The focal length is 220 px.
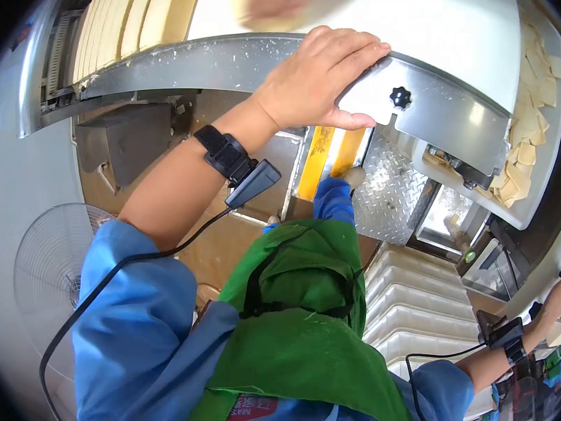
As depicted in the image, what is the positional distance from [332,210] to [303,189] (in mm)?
383

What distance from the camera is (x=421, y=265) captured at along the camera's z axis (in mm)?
1039

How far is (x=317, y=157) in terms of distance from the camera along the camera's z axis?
1064 millimetres

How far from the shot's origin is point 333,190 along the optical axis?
926mm

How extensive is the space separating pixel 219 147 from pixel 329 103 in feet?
0.385

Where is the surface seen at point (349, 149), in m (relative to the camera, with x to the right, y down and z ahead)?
(0.342, -0.308, 1.006)

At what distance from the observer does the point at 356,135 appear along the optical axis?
964 millimetres

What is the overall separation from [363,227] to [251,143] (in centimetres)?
109.0

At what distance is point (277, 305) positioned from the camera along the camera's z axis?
0.341 meters

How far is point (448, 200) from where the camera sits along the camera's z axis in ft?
3.197

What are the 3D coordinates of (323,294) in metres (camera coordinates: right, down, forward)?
(0.080, 0.157, 0.376)

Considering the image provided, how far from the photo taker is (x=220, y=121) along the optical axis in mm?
210

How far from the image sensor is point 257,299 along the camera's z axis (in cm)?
36.2

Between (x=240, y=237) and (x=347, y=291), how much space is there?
4.848 ft

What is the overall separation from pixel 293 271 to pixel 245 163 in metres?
0.289

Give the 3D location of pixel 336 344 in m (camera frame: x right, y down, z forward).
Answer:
(0.057, 0.140, 0.189)

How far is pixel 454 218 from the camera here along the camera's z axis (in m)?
0.996
